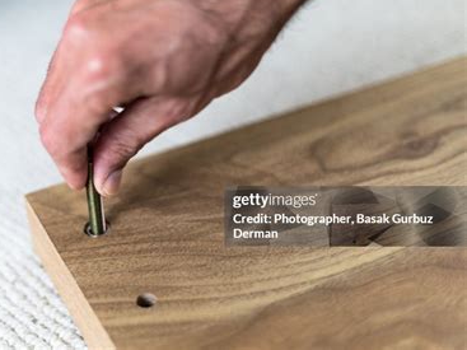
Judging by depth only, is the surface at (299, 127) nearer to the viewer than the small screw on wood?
No.

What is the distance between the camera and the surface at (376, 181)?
20.0 inches.

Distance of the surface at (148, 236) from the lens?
18.9 inches.

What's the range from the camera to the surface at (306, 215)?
19.3 inches.

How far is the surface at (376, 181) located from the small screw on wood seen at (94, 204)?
5.0 inches.

